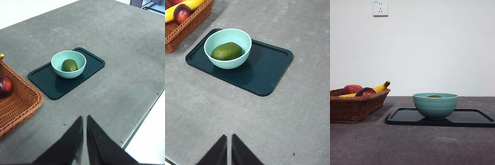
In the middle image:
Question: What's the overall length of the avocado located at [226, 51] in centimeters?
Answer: 7.9 centimeters

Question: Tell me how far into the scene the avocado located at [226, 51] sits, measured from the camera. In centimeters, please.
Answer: 46.8 centimeters

